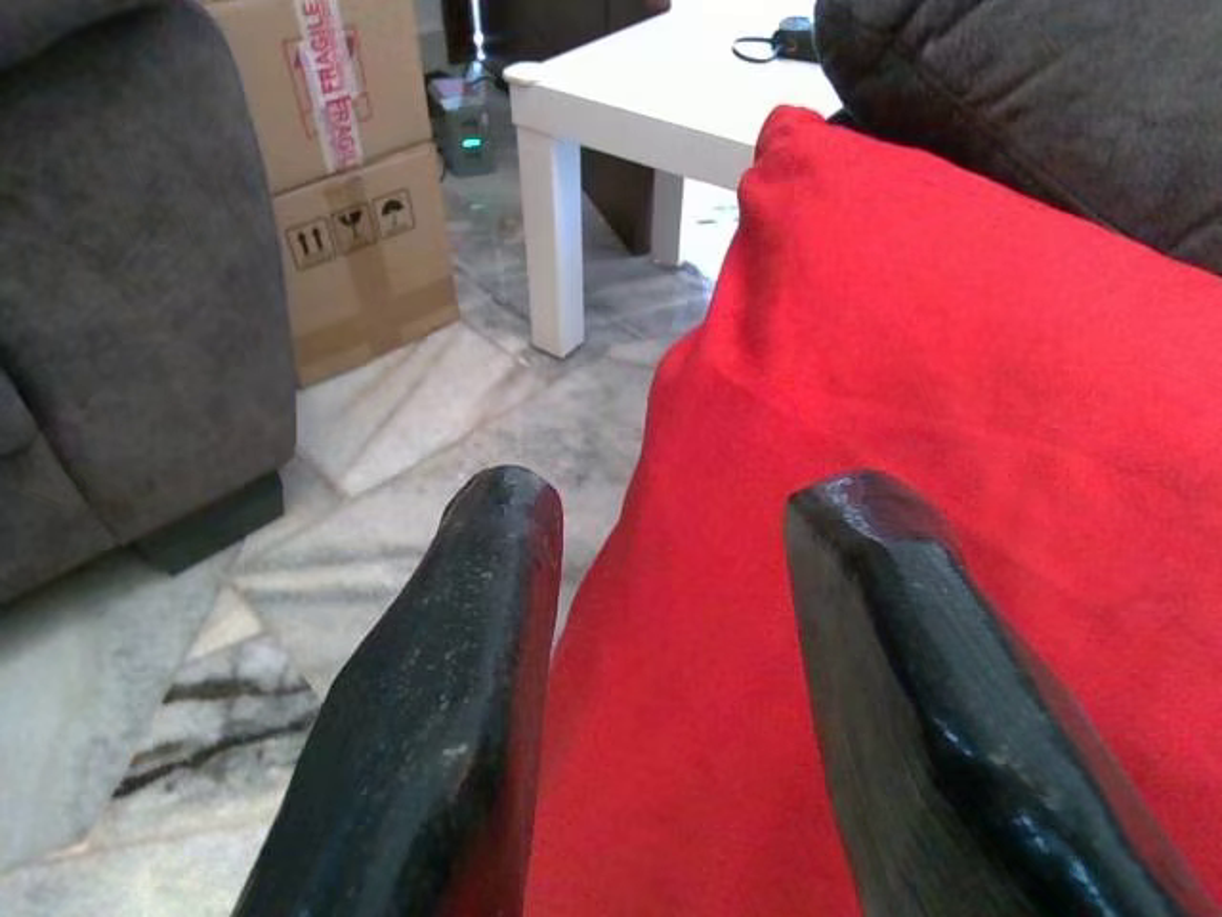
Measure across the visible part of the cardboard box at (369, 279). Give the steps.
Actual size: about 21.5 cm
Edge pixels: (354, 172), (380, 351)
Apparent size = sqrt((380 - 354)^2 + (351 - 172)^2) = 181 px
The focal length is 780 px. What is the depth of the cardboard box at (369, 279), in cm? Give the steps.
Distance = focal length * actual size / apparent size = 780 * 21.5 / 181 = 92.7 cm
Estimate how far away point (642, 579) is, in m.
0.307
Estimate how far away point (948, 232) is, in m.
0.264
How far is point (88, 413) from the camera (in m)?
0.567
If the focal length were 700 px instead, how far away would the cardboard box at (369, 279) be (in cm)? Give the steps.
Distance = focal length * actual size / apparent size = 700 * 21.5 / 181 = 83.1 cm
